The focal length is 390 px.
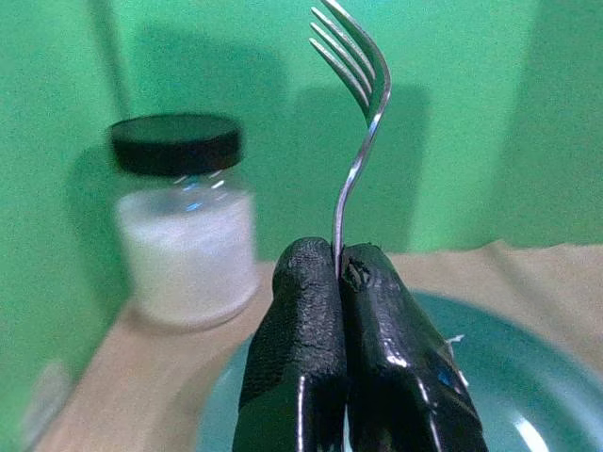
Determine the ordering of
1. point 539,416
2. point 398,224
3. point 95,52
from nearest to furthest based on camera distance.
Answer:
point 539,416, point 95,52, point 398,224

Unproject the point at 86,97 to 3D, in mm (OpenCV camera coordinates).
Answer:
(-172, -100, 300)

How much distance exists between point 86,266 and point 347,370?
0.29 m

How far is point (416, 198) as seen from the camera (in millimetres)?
391

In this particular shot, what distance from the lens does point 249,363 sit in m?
0.07

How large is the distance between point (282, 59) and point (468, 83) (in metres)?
0.17

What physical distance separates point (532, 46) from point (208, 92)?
0.947ft

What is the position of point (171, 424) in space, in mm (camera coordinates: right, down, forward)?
(-82, 123, 236)

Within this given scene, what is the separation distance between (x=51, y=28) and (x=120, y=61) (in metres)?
0.05

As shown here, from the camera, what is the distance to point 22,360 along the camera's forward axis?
23.7 centimetres

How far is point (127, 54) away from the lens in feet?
1.02

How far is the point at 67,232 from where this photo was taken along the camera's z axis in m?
0.28

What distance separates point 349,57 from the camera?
0.366 ft

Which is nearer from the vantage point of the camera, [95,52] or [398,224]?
[95,52]

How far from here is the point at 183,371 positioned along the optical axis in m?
0.27

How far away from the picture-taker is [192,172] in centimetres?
25.4

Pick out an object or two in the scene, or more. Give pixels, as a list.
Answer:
- slim silver fork (365,147)

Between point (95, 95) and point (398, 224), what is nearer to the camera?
point (95, 95)
